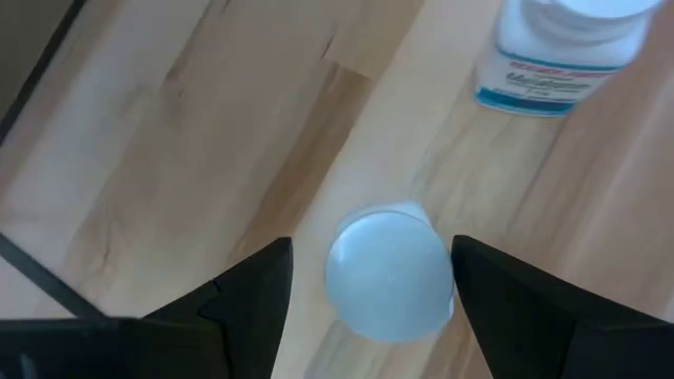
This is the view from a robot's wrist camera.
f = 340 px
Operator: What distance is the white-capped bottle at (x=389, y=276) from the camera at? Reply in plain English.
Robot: The depth is 10.2 cm.
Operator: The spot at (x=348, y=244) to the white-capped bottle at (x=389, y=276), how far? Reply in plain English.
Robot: It comes to 1.6 cm.
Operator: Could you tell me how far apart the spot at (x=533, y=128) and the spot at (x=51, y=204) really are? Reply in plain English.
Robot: I'd say 31.0 cm.
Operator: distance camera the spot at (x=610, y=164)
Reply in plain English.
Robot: Close to 17.0 cm.
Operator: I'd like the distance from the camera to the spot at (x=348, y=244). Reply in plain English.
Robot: About 10.5 cm.
